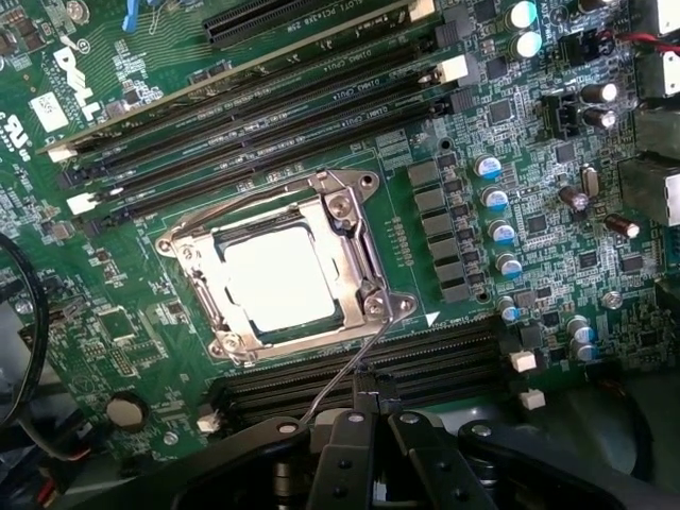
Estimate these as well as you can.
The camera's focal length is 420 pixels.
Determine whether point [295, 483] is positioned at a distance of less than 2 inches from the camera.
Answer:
Nope.
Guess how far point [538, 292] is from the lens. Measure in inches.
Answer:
About 6.9 inches.
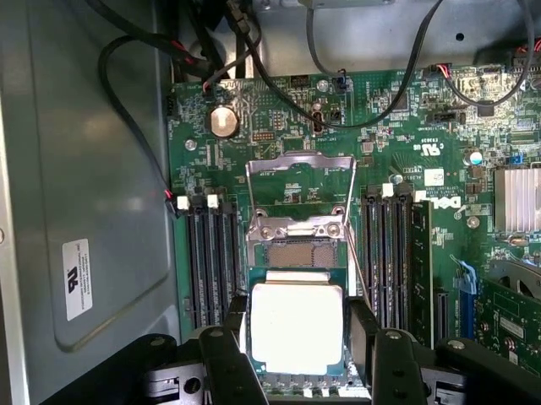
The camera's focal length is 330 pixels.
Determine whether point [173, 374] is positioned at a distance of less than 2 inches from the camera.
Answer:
Nope.
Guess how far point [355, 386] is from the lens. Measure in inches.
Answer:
About 9.5 inches.
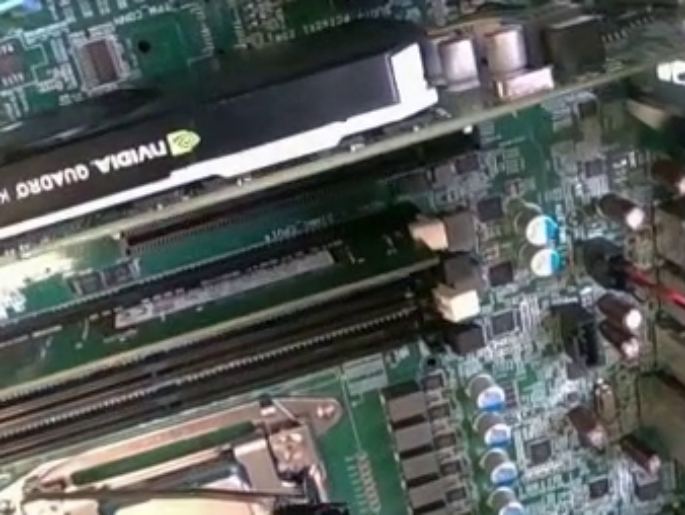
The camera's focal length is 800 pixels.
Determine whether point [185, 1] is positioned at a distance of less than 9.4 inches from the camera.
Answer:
Yep.
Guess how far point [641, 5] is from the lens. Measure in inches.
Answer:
About 6.8 inches.
